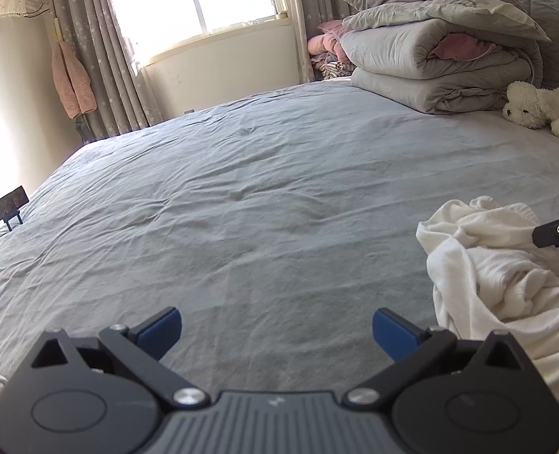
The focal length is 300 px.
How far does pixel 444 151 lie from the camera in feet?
1.45

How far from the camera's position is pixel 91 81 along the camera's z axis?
190.9 cm

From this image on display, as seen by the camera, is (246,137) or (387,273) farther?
(246,137)

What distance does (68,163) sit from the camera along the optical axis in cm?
122.6

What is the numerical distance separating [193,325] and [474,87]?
82.1 centimetres

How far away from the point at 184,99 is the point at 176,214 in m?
2.23

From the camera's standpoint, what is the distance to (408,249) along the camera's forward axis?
0.27 m

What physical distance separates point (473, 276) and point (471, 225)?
74mm

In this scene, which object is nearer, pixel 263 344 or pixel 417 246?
pixel 263 344

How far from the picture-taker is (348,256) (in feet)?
0.95

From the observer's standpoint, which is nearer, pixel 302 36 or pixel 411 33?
pixel 411 33

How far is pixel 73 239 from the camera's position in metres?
0.47

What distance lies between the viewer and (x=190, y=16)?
1.98 meters

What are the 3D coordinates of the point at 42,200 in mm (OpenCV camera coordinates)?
(-895, -112, 857)

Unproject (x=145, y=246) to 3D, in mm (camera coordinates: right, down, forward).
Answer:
(-187, 26, 386)

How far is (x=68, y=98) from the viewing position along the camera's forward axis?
175.6 cm

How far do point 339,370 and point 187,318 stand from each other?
146mm
